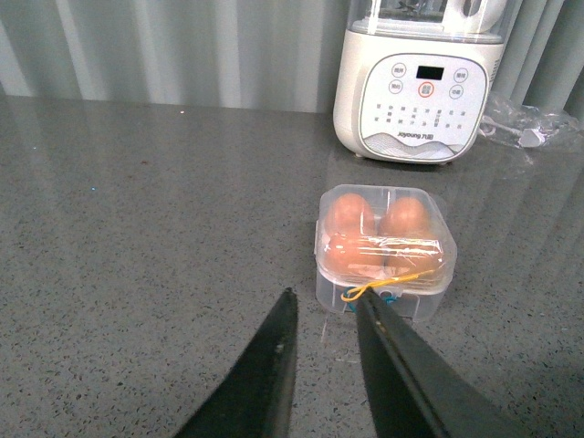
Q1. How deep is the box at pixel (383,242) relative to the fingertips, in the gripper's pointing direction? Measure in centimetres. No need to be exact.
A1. 14 centimetres in the pointing direction.

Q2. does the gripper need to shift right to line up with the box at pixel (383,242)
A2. yes

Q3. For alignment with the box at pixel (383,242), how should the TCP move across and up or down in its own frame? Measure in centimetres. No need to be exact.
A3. It's 6 centimetres to the right and 7 centimetres down in the gripper's frame.

